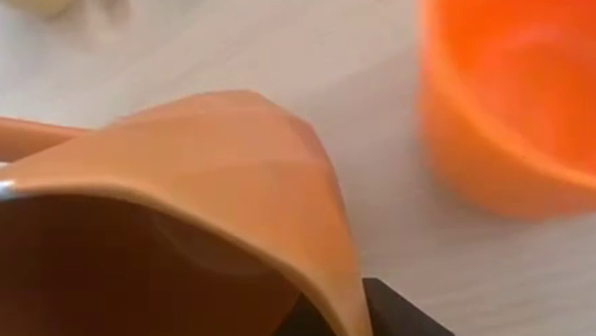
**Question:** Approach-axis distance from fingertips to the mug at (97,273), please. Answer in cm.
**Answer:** Counting only the direction the gripper points, the mug at (97,273) is ahead of the jaw tips by 2.4 cm.

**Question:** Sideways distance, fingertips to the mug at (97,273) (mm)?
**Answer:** Measured sideways from the fingers, the position of the mug at (97,273) is 72 mm to the left.

